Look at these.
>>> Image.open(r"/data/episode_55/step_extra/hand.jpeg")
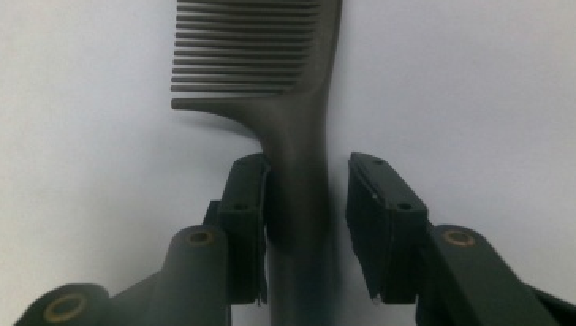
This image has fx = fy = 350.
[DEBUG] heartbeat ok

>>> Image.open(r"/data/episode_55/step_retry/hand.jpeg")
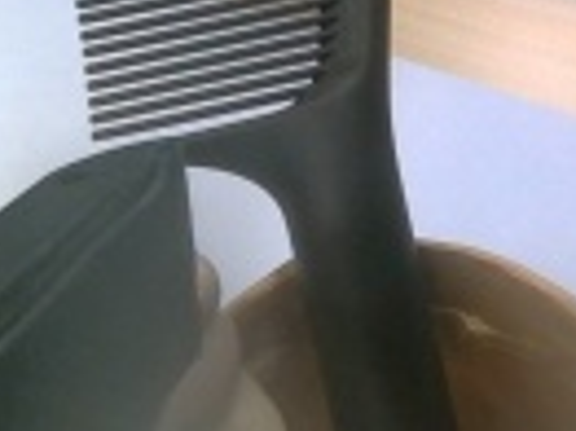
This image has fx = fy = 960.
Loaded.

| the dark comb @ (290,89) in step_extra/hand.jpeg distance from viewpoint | 4in. |
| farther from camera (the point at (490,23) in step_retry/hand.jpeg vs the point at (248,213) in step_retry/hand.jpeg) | The point at (490,23) in step_retry/hand.jpeg. |
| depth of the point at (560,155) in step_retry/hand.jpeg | 11in. |
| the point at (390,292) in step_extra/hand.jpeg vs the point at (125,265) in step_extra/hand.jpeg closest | The point at (390,292) in step_extra/hand.jpeg. |
